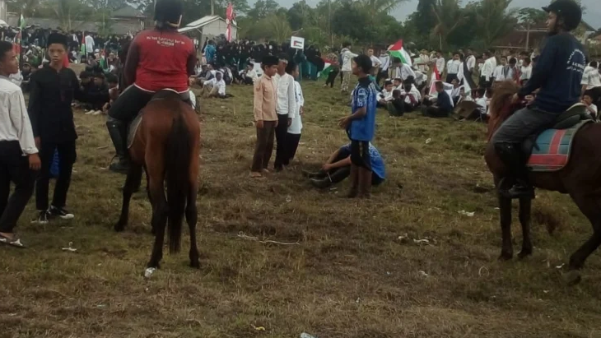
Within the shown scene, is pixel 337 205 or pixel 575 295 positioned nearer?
pixel 575 295

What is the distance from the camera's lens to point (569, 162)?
21.0ft

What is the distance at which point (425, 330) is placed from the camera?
4918 millimetres

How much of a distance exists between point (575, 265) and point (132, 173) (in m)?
4.40

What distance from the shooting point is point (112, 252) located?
657cm

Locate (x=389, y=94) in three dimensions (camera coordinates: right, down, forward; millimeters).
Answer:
(2565, -2185, 20146)

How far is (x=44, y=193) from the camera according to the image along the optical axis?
7.68m

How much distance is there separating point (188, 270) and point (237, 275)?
446mm

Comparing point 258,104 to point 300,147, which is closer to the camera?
point 258,104

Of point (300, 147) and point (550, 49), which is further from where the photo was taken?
point (300, 147)

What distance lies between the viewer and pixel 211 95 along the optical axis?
2128 cm

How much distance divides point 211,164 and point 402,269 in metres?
5.17

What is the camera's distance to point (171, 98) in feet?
20.2

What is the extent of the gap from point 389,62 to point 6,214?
2040 cm

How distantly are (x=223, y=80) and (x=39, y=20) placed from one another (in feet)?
136

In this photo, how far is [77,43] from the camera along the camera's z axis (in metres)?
37.3

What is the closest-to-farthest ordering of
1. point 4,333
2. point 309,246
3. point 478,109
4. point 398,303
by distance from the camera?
1. point 4,333
2. point 398,303
3. point 309,246
4. point 478,109

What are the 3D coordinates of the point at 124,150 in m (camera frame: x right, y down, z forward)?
(-2.28, -0.23, 8.82)

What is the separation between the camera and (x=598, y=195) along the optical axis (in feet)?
20.8

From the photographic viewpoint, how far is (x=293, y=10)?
59656 mm

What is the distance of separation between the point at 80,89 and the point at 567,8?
17.9 feet

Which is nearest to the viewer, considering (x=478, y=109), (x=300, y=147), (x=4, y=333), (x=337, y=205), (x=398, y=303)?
(x=4, y=333)

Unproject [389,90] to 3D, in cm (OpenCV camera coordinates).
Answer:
(261, -232, 2030)
